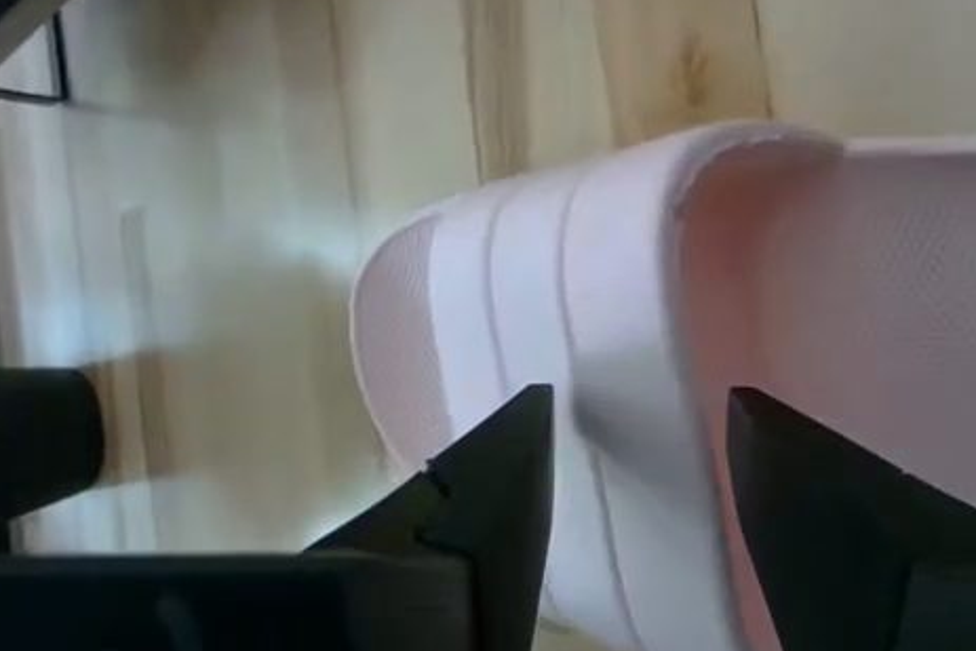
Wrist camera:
Question: In a straight line, how far is the loose pink slide at (848, 310) from the fingertips? (in cm) Just the number.
Answer: 6.0

